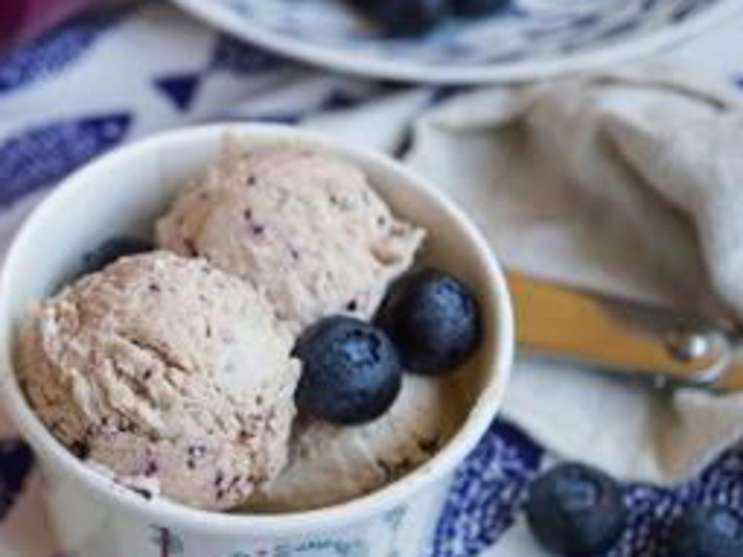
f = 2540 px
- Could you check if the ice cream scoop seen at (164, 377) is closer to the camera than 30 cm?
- No.
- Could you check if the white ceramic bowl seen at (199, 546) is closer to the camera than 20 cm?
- No.
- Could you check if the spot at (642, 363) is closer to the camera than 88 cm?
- Yes.
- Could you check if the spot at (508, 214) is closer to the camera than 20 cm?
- No.
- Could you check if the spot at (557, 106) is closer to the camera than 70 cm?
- Yes.
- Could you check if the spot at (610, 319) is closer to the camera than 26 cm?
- No.
